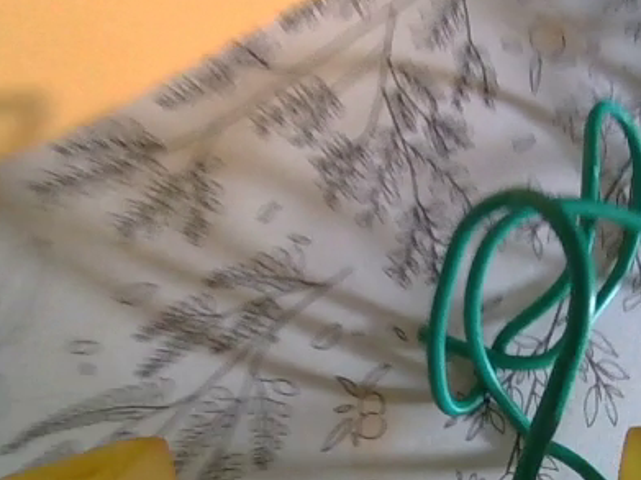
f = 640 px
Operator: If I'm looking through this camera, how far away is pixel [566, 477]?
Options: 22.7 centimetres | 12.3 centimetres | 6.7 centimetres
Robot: 12.3 centimetres
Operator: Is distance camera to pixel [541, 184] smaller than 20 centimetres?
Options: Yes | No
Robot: Yes
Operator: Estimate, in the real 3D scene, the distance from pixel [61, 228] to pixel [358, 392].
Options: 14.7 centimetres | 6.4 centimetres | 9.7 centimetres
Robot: 6.4 centimetres
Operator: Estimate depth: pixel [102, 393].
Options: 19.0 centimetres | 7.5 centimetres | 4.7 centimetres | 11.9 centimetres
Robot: 11.9 centimetres
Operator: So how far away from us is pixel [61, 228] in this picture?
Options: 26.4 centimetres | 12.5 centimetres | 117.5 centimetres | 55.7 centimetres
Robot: 12.5 centimetres
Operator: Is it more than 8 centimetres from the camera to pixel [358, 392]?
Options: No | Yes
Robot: Yes
